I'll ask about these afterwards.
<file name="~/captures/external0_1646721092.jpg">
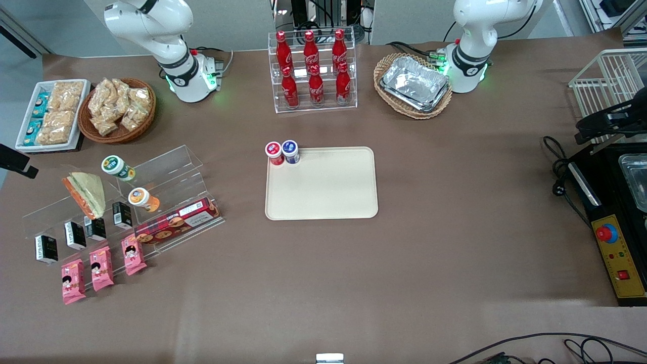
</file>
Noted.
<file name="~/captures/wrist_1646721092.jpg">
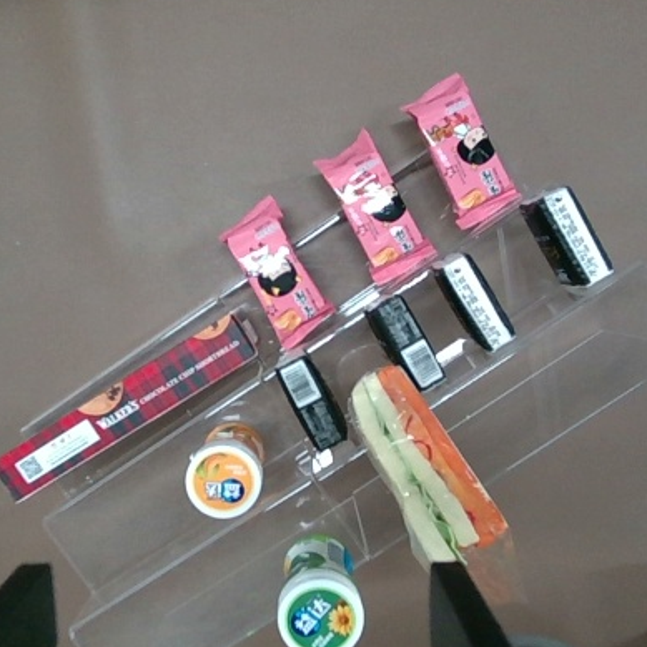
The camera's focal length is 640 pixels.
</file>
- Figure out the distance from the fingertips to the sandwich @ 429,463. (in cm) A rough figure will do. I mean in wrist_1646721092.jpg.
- That's about 28 centimetres.
